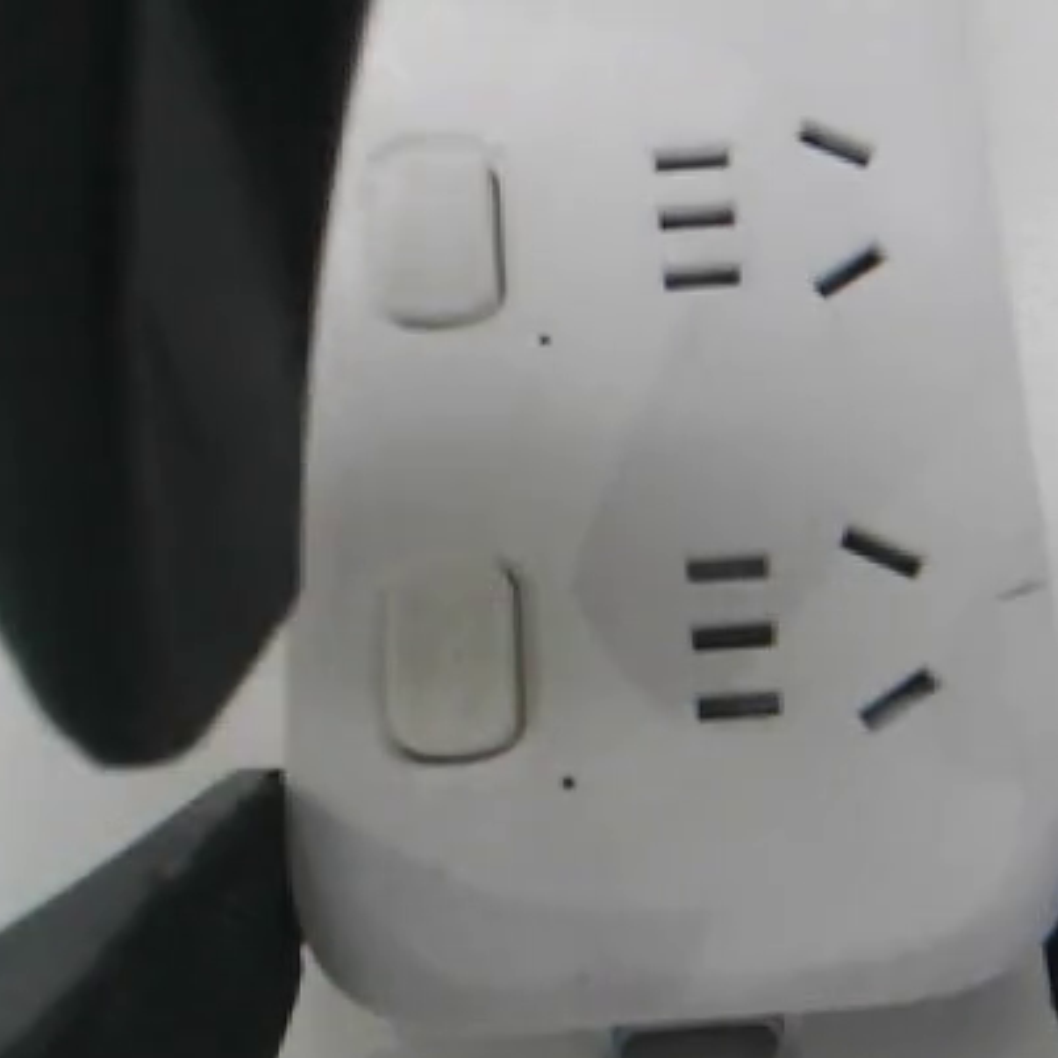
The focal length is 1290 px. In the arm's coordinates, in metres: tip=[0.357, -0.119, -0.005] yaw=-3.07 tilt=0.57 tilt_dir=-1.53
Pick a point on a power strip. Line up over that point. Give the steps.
Power strip: at (682, 730)
Spot straight below the gripper: (692, 918)
Offset right in the picture ≈ -0.001 m
Offset up in the picture ≈ 0.016 m
Picture right, in the arm's axes = (cos(yaw), sin(yaw)) = (cos(-3.07), sin(-3.07)) = (-0.997, -0.072)
Picture up, in the arm's axes = (-sin(yaw), cos(yaw)) = (0.072, -0.997)
Move = offset right × picture right + offset up × picture up = -0.001 × (-0.997, -0.072) + 0.016 × (0.072, -0.997) = (0.002, -0.016) m
New position = tip + move = (0.357, -0.119) + (0.002, -0.016) = (0.359, -0.135) m
Length of the move = √(0.002² + (-0.016)²) = 0.016 m
Already lined up (within 0.02 m)? 0.016 < 0.02, so yes
